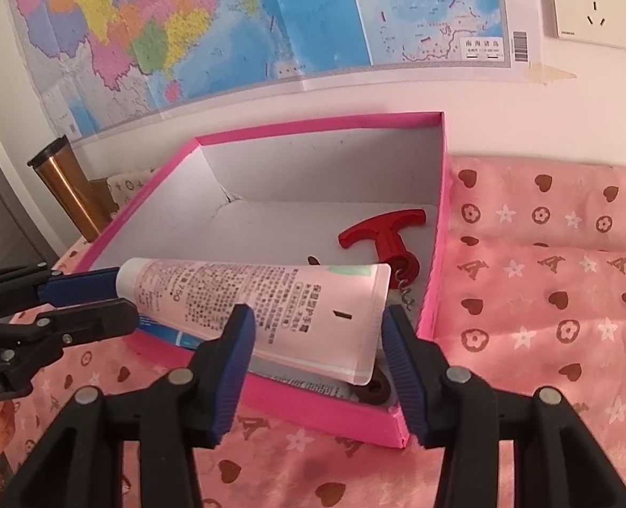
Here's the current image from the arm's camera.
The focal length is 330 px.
Prompt: How much farther than point <240, 78> is point <150, 84> from the camera?
Response: The distance from the camera to point <150, 84> minus the distance to point <240, 78> comes out to 5.0 cm.

Prompt: How much farther than point <396, 237> is point <102, 211> from the camera?
Response: The distance from the camera to point <102, 211> minus the distance to point <396, 237> comes out to 23.2 cm.

Prompt: Is point <325, 258> more than 20 cm from where the picture was taken?
Response: yep

Prompt: If I'm looking through this camera, how far away is point <352, 176>?
Response: The depth of point <352, 176> is 33.1 cm.

Prompt: Distance from point <396, 237> to point <150, 84>?
Response: The real-world distance between point <150, 84> and point <396, 237> is approximately 39.4 cm.

Prompt: Say how far point <102, 211> is from point <325, 258>.
Response: The direct distance between point <102, 211> and point <325, 258> works out to 45.1 cm.

Prompt: What distance is point <343, 208> from the camera at?
Response: From the viewpoint of this photo, point <343, 208> is 35.7 cm away.

